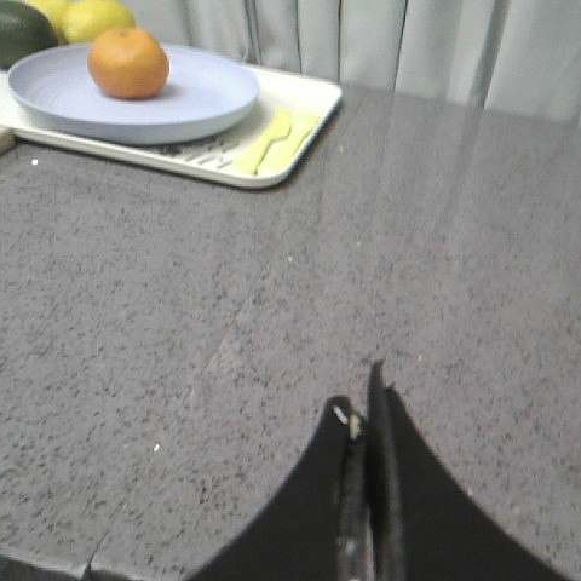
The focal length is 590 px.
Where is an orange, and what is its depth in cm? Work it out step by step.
Location: (127, 59)
Edge pixels: (128, 29), (128, 98)
Span in the image = 98 - 29 = 69 px
True span ≈ 6.4 cm
Depth = focal length × true span / span in the image = 590 × 6.4 / 69 = 54.7 cm
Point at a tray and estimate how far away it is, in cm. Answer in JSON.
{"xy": [205, 157], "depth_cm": 52.0}
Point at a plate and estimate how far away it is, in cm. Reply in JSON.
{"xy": [210, 91], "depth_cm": 65.1}
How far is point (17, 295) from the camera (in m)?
0.350
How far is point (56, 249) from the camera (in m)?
0.389
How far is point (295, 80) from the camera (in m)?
0.687
